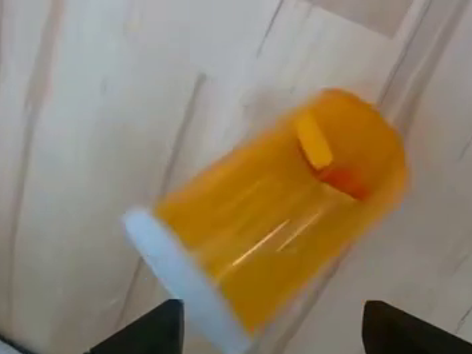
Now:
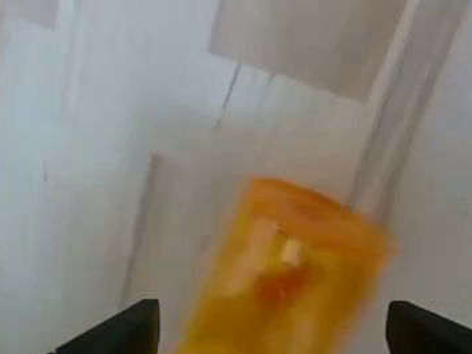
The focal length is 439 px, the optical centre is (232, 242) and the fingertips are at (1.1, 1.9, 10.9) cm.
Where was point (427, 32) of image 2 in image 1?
out of view
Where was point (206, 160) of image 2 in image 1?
[246, 80]
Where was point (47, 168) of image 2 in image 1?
[106, 84]
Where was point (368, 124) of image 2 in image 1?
[392, 57]
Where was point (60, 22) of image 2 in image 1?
out of view
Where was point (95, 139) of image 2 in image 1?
[151, 58]
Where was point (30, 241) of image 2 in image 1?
[84, 143]
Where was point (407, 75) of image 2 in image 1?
[431, 16]
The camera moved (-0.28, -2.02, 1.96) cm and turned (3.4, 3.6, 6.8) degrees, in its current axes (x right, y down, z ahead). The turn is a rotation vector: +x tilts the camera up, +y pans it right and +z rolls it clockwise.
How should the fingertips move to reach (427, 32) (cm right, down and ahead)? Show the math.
In image 1: out of view, so can't triangulate
Depth ≈ 10.0 cm
Right of the camera = (x − centre x) × depth / focal length = (427 − 232) × 10.0 / 439 = 4.4 cm
Down from the camera = (y − centre y) × depth / focal length = (32 − 242) × 10.0 / 439 = -4.8 cm
Offset = (right, down, depth) − fingertips = (4.4, -4.8, 10.0) − (1.1, 1.9, 10.9) = (3.3, -6.7, -0.9) cm
Would closing now pinch that exact spot? no
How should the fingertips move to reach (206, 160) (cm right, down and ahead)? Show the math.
In image 1: (246, 80)
Lens distortion: small
Corrected for the turn = (246, 80) rotated by (-3.4, -3.6, -6.8) degrees = (201, 110)
Disparity in y = 110 − 160 = -50 px
Pixels from centre = 110 − 242 = -132 px
Depth = (focal length × move down − pixels from centre × move ahead) / disparity = (439 × (-2.02) − (-132) × 1.96) / (-50) = (-886.78 − (-258.72)) / (-50) = -628.06 / (-50) = 12.6 cm
Right of the camera = (x − centre x) × depth / focal length = (206 − 232) × 12.6 / 439 = -0.7 cm
Down from the camera = (y − centre y) × depth / focal length = (160 − 242) × 12.6 / 439 = -2.4 cm
Offset = (right, down, depth) − fingertips = (-0.7, -2.4, 12.6) − (1.1, 1.9, 10.9) = (-1.8, -4.3, 1.7) cm
Would closing now pinch that exact spot? no
